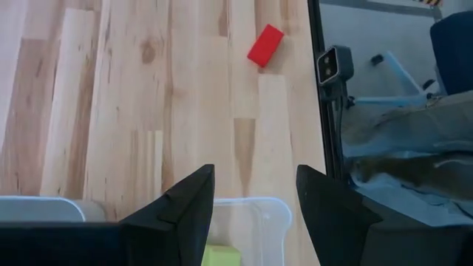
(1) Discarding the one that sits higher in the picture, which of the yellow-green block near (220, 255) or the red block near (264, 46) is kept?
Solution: The yellow-green block.
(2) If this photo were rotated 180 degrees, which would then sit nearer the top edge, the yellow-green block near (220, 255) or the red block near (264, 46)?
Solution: The yellow-green block.
